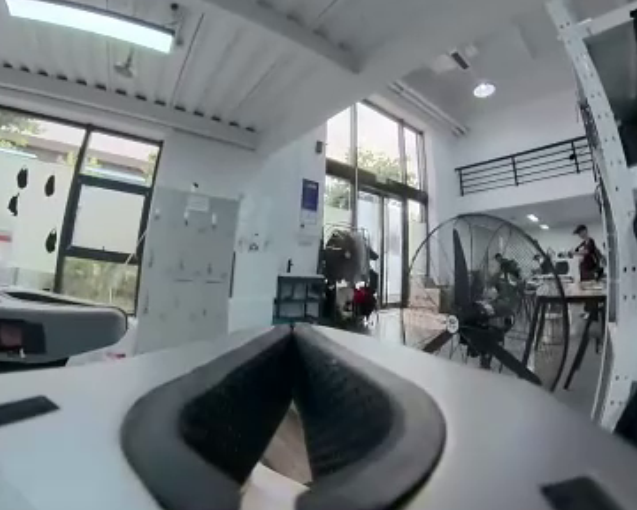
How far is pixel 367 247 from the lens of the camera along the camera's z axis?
168.44 inches

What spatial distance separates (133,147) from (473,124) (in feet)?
24.159

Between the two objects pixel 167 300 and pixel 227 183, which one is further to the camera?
pixel 227 183

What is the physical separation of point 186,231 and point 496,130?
22.676 ft

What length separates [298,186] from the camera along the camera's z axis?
150.58 inches

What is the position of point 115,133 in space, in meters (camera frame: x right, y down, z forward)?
(-2.525, -1.395, 2.525)

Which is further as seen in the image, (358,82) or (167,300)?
(167,300)

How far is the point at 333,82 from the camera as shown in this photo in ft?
6.873

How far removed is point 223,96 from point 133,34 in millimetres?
1443

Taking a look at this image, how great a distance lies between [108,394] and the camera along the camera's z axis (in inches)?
2.17

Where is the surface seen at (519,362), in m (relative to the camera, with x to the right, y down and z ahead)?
(0.605, 0.350, 0.723)

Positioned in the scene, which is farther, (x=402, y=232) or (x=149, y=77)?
(x=402, y=232)

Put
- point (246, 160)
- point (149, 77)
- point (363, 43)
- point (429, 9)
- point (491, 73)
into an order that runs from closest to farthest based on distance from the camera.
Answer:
1. point (429, 9)
2. point (363, 43)
3. point (149, 77)
4. point (246, 160)
5. point (491, 73)

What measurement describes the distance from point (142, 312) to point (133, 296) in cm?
70.7

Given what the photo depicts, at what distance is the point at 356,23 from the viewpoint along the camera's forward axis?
57.90 inches

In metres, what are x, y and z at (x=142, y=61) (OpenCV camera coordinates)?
(-1.648, -1.733, 1.731)

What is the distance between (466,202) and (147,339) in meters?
7.084

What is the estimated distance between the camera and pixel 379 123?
17.644 ft

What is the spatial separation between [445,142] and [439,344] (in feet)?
22.437

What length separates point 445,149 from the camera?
249.09 inches

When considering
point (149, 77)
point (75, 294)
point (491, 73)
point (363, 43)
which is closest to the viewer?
point (363, 43)

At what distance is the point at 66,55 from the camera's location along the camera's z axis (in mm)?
1433

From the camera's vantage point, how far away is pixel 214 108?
2692mm
